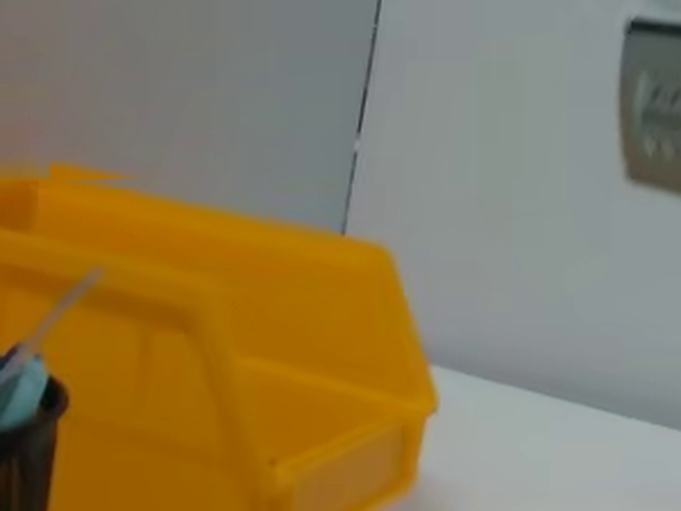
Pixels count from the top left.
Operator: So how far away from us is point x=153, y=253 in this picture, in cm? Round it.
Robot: 62 centimetres
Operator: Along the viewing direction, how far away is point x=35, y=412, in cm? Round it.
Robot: 36 centimetres
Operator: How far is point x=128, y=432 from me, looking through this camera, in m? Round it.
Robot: 0.48 metres
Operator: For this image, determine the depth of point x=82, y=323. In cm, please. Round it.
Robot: 49 centimetres
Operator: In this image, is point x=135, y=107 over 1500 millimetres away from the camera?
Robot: no
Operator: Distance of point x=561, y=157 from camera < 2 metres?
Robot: yes
